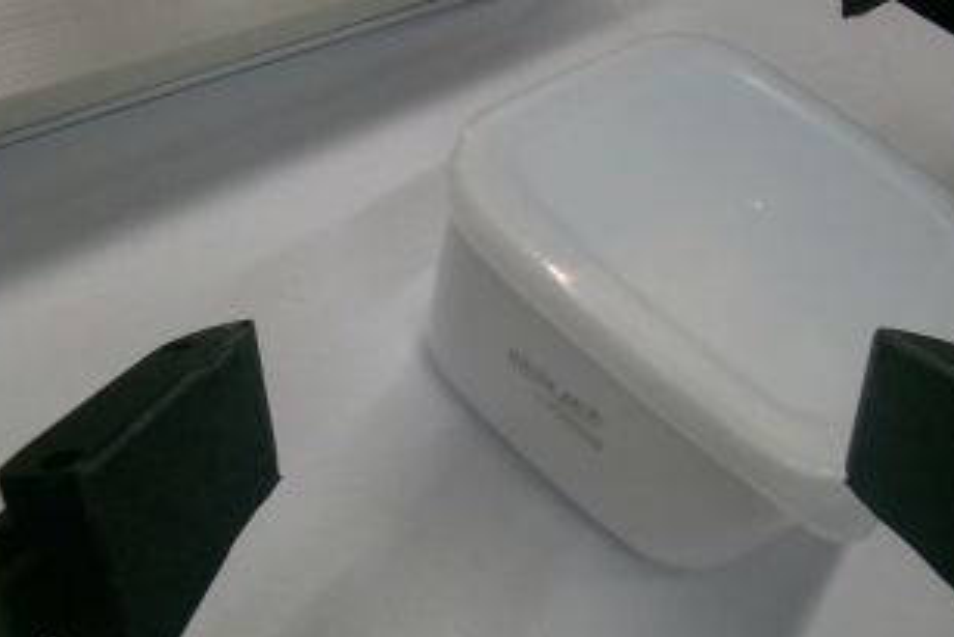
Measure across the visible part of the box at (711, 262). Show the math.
True span ~ 12.9 cm
Edges: (563, 492), (816, 101)
Span in the image = sqrt((816 - 563)**2 + (492 - 101)**2) = 466 px
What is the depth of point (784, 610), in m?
0.173
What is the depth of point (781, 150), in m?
0.173
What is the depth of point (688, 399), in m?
0.123
